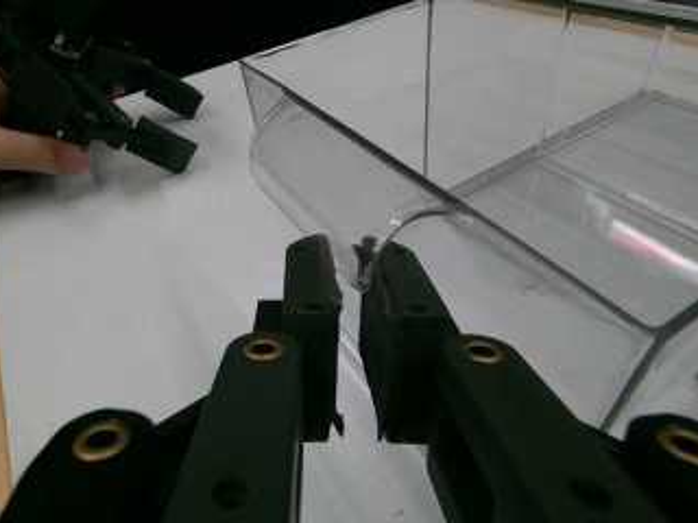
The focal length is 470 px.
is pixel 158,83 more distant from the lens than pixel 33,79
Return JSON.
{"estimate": true}
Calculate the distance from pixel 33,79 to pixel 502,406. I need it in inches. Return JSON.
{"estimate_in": 12.0}
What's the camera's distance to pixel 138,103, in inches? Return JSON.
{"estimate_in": 15.6}
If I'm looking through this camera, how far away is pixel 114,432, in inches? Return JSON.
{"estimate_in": 2.3}
